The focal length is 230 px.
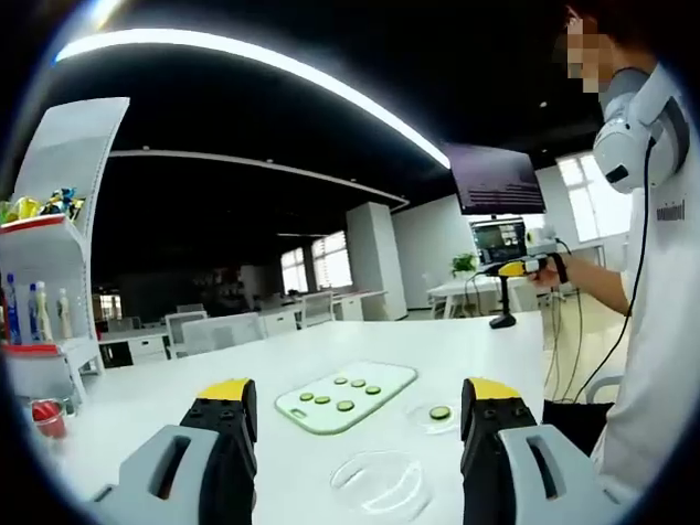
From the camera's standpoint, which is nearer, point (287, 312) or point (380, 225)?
point (287, 312)

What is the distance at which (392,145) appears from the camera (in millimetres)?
3162

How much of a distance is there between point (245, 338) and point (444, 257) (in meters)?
4.503

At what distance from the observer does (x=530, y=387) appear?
0.850 feet

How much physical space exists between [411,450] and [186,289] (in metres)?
4.208

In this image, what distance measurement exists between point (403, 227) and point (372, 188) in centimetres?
167.7

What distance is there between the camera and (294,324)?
2.668 metres

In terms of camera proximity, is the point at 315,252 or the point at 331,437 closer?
the point at 331,437

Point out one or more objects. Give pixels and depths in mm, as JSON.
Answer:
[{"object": "white table", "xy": [483, 346], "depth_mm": 514}]

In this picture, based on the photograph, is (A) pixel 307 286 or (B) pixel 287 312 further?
(A) pixel 307 286

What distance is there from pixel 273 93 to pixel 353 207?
3374 millimetres

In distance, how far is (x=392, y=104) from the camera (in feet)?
7.283

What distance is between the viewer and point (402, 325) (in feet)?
3.255

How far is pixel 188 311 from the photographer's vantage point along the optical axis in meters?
2.763

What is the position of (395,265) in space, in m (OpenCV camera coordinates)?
(0.978, 0.057, 4.928)

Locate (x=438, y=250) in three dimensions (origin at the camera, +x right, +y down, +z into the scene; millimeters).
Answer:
(1941, -260, 4850)

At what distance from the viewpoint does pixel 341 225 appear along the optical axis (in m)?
5.433

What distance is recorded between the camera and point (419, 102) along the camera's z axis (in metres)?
2.177
